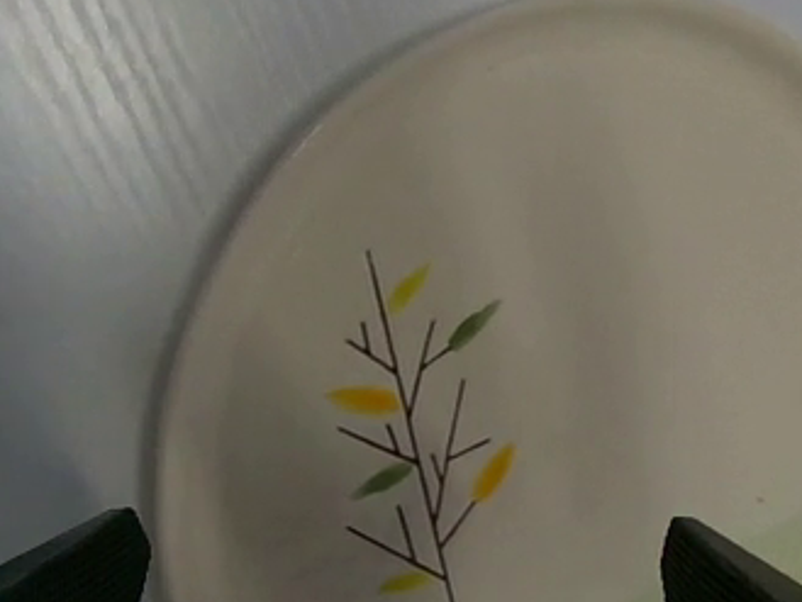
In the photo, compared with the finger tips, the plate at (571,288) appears higher.
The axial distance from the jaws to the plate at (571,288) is 3.1 inches.
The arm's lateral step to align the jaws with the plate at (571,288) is 1.4 inches to the right.
